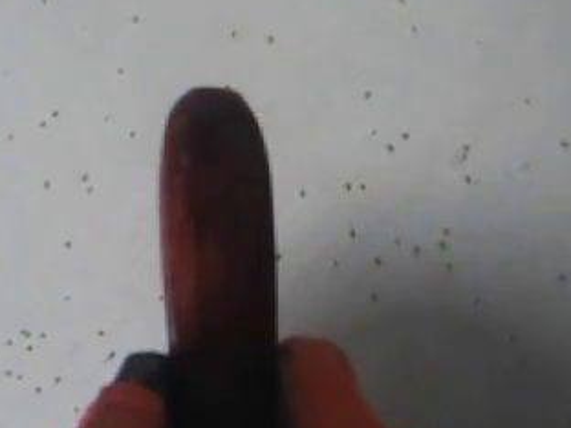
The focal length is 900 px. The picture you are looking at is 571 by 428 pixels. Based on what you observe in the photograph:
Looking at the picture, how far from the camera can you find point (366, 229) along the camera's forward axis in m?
0.21

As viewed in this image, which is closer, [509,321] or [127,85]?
[509,321]

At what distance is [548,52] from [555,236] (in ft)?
0.13

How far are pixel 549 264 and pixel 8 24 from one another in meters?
0.16

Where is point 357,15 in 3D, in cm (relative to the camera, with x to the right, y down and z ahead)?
(1.7, -4.6, 21.1)

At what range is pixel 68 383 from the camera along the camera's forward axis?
0.25 meters

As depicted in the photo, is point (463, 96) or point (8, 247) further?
point (8, 247)

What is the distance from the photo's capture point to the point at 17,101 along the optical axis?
252 mm

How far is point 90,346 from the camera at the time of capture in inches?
9.71

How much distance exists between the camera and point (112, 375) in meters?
0.24

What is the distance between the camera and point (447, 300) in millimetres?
207

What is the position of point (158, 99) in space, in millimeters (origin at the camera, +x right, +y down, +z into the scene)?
(-33, -30, 234)

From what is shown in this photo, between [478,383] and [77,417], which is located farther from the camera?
[77,417]

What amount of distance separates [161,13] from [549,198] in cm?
10.6

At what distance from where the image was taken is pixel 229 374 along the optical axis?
0.10m

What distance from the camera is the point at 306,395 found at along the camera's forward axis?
0.332 ft

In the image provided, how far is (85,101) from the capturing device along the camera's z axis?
24.3 centimetres

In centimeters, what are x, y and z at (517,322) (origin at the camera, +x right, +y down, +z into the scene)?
(5.0, 2.3, 20.1)

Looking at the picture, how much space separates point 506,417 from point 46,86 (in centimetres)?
14.7

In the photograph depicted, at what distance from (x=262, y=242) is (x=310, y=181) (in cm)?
11.5

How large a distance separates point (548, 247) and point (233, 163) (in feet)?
0.38
